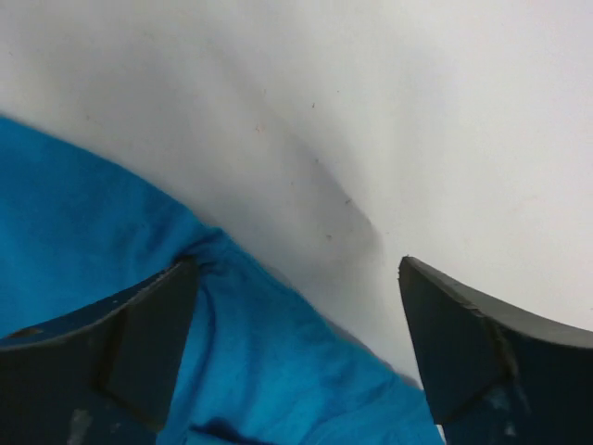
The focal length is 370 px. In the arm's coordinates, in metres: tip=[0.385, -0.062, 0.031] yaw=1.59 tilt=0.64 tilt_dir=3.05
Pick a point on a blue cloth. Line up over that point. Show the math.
Blue cloth: pixel (269, 375)
Where the gripper would land: (293, 247)
Offset right in the picture ≈ -0.013 m
Offset up in the picture ≈ -0.062 m
Picture right, in the arm's axes = (cos(yaw), sin(yaw)) = (cos(1.59), sin(1.59)) = (-0.019, 1.000)
Picture up, in the arm's axes = (-sin(yaw), cos(yaw)) = (-1.000, -0.019)
Move = offset right * picture right + offset up * picture up = -0.013 * (-0.019, 1.000) + (-0.062) * (-1.000, -0.019) = (0.062, -0.012) m
New position = tip + move = (0.385, -0.062) + (0.062, -0.012) = (0.447, -0.074) m
Distance to move = sqrt(0.062^2 + (-0.012)^2) = 0.063 m
Lined up to begin with (within 0.02 m)? 0.063 >= 0.02, so no
